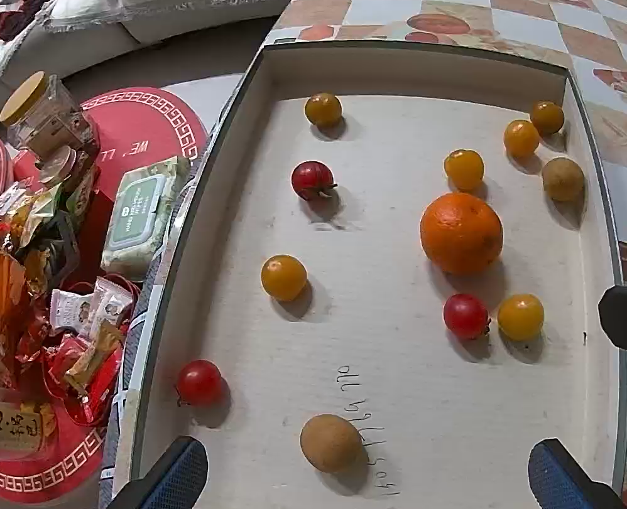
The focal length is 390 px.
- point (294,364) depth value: 0.175 m
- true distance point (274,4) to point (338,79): 0.947 m
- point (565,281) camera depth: 0.168 m
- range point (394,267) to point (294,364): 0.068 m
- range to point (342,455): 0.137 m
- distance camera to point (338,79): 0.257 m
